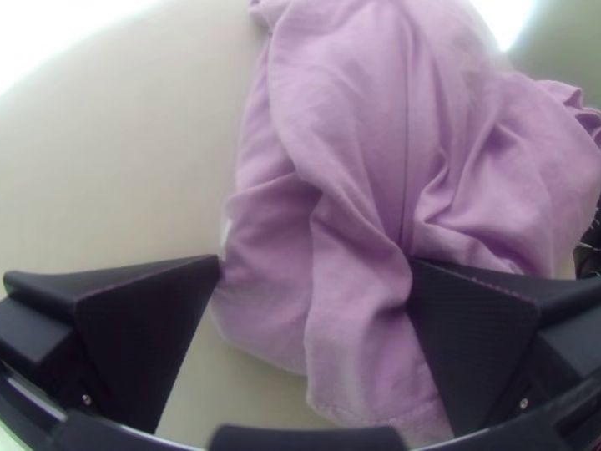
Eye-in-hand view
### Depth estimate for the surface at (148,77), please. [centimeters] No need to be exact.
14 centimeters.

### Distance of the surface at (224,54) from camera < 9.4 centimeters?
No.

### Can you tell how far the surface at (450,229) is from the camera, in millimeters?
87 millimeters.

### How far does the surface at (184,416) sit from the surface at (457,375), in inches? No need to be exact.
5 inches.

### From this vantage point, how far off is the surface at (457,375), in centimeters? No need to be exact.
7 centimeters.

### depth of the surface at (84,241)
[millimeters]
125 millimeters.

